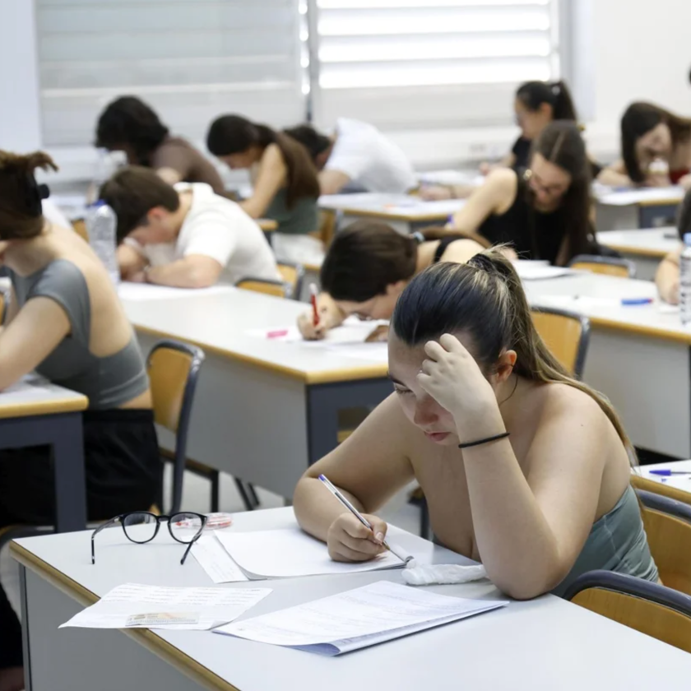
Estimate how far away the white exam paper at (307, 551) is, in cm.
198.4
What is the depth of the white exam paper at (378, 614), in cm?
167.6
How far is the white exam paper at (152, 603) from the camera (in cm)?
176.8
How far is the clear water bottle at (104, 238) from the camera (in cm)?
488.3
